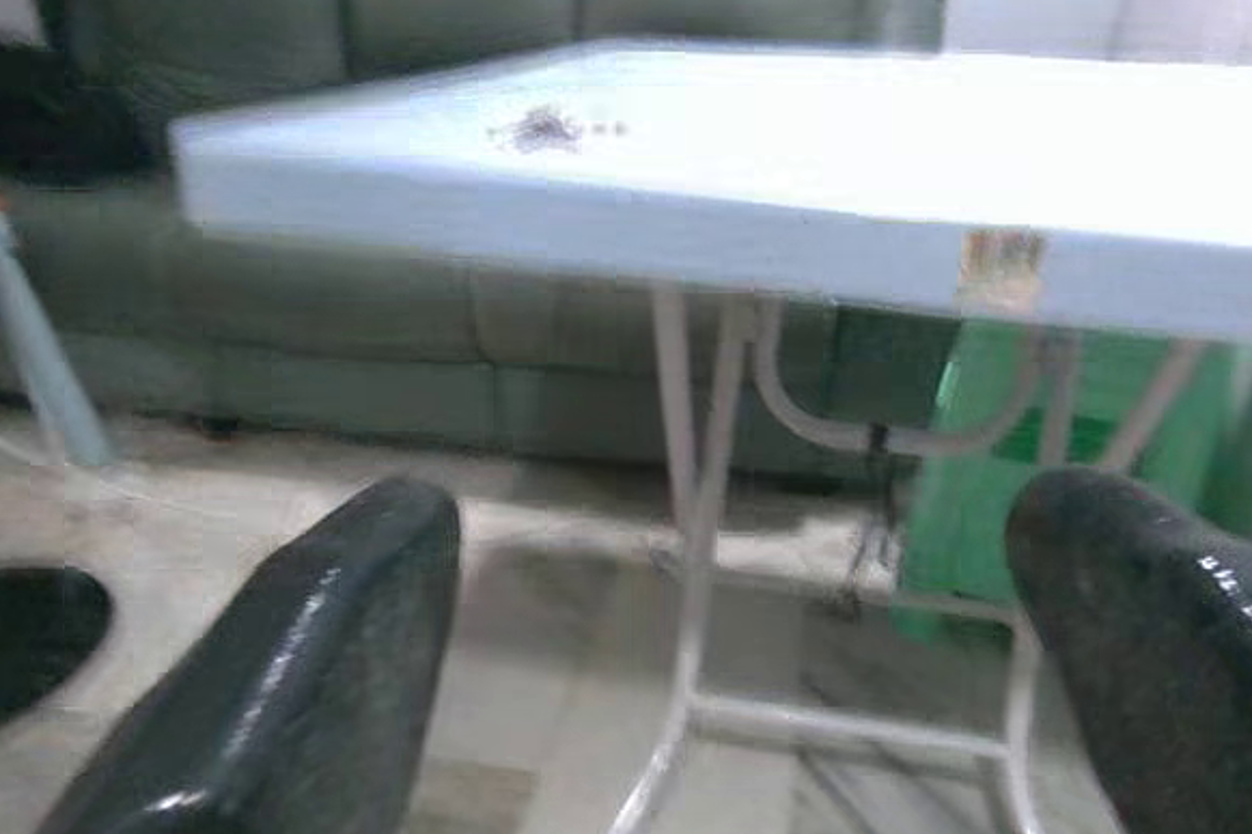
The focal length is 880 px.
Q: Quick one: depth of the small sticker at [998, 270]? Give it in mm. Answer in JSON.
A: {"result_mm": 349}
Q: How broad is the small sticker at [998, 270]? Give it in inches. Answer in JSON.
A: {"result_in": 1.2}
